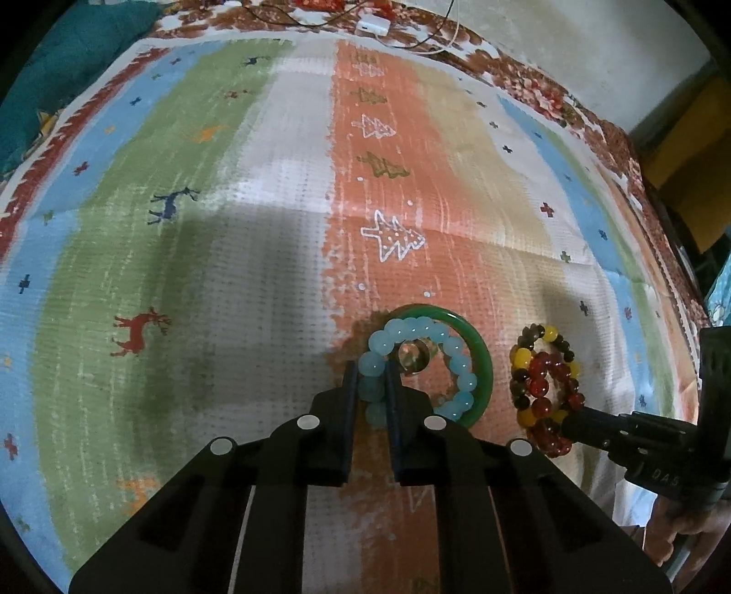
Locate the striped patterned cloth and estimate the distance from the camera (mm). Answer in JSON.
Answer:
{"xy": [228, 273], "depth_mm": 131}

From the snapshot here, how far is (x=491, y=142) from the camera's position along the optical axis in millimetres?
289

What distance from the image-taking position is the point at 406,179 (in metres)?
0.200

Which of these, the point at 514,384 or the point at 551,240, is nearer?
the point at 514,384

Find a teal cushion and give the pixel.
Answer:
[60, 63]

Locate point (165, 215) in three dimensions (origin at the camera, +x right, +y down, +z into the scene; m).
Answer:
(-0.123, -0.052, 0.130)

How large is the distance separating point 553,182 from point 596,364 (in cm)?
25.2

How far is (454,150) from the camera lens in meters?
0.248

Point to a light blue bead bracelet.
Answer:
[457, 360]

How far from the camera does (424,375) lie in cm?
14.2

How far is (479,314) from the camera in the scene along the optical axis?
0.170 meters

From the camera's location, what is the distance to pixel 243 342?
12.0 cm

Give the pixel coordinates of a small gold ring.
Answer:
(411, 357)

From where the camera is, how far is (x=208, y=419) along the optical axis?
10.1 cm

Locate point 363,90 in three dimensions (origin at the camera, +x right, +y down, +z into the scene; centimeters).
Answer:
(-0.8, -23.8, 25.1)

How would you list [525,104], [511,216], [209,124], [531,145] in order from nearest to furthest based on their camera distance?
[209,124] < [511,216] < [531,145] < [525,104]

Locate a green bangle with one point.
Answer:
(481,360)

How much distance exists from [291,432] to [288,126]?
0.220 metres

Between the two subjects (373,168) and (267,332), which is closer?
(267,332)

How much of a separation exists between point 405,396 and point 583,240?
12.59 inches

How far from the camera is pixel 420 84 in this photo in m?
0.304

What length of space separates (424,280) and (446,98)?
0.318 meters
